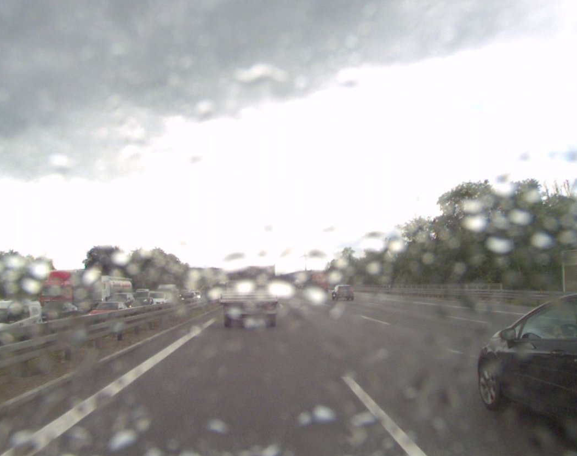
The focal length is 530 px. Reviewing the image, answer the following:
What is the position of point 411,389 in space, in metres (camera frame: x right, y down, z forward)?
(1.71, 2.28, 7.48)

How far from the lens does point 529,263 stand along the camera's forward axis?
242 ft

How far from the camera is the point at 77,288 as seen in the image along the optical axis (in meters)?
47.3

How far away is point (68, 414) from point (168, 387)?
6.14 feet

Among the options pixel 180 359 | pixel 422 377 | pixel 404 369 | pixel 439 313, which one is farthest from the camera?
pixel 439 313

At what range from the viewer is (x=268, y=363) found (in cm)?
1002

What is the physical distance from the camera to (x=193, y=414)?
6.07 meters

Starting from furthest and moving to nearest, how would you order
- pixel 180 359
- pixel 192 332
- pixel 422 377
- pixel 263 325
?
pixel 263 325 → pixel 192 332 → pixel 180 359 → pixel 422 377

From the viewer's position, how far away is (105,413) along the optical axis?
6127 millimetres

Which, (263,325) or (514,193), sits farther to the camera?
(514,193)

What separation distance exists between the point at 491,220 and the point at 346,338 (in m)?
67.1

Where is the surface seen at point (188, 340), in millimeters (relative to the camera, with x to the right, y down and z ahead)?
(-2862, 3154, 14619)

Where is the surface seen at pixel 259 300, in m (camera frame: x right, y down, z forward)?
(-1.01, 2.36, 17.20)

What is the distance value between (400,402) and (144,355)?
660 cm

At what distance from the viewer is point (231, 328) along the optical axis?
56.7 ft

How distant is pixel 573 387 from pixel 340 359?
6.27m

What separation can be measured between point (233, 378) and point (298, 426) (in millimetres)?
3096

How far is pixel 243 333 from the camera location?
16597mm

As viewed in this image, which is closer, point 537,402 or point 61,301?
point 537,402

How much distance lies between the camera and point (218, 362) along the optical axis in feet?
33.4

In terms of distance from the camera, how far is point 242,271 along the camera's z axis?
2001cm

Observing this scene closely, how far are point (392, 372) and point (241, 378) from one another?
2549 mm

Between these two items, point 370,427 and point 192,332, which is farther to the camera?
point 192,332
